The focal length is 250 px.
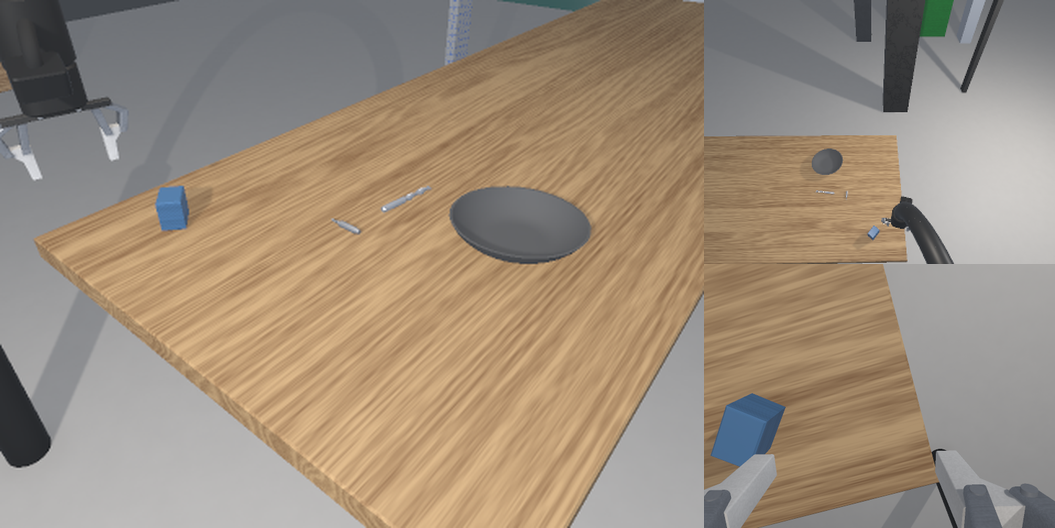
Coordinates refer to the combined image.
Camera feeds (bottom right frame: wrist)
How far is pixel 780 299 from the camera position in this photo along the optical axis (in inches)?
7.42

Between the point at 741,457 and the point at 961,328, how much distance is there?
814 mm

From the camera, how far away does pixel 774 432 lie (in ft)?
0.675

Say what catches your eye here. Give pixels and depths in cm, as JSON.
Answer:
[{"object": "block", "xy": [746, 429], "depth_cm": 17.3}]

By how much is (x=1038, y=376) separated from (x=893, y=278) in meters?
0.610

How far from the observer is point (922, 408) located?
3.004ft

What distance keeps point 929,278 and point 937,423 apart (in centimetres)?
49.9

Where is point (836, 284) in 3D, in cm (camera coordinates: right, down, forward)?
(-3.2, -8.3, 18.6)

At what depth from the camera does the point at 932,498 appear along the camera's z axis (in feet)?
3.306

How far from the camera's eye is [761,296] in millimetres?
188

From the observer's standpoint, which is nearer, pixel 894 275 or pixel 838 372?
pixel 838 372

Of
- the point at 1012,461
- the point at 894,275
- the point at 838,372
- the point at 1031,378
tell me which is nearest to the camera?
the point at 838,372

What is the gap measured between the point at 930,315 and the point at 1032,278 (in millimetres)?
344

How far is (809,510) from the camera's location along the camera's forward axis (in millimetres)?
233

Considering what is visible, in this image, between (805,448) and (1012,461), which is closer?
(805,448)

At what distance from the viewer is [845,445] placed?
218mm

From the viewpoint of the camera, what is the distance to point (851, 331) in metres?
0.194

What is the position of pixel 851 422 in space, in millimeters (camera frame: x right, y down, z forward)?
(-24, 23, 212)
